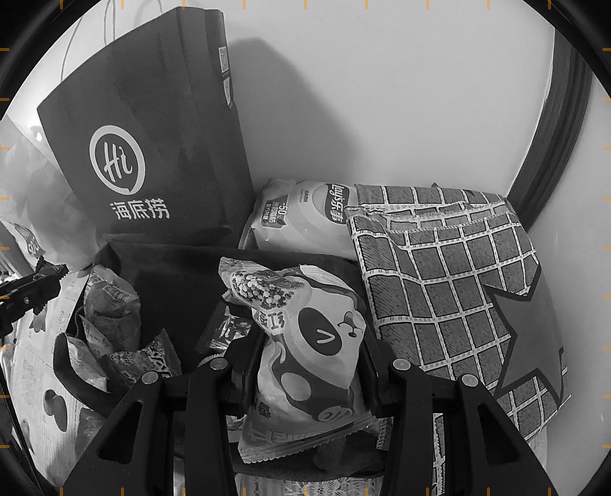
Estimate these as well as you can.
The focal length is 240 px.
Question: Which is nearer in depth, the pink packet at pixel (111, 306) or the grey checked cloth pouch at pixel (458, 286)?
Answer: the pink packet

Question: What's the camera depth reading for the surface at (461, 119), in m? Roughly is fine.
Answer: 0.23 meters

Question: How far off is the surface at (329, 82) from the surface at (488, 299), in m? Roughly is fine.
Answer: 0.30 meters

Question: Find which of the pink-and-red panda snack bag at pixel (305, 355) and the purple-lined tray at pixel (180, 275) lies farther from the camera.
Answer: the purple-lined tray

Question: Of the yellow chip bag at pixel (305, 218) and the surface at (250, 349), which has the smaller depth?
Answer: the surface at (250, 349)

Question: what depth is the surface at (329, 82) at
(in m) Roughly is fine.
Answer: 0.21 meters

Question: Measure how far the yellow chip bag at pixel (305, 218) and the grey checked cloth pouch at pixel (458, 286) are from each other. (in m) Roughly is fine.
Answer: 0.19 meters

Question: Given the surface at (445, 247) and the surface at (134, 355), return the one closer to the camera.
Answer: the surface at (134, 355)

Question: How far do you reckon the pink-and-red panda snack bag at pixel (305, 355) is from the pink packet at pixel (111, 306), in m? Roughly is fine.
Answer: 0.21 meters

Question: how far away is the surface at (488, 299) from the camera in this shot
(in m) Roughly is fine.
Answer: 0.21 meters

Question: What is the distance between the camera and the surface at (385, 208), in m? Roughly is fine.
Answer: 0.25 meters

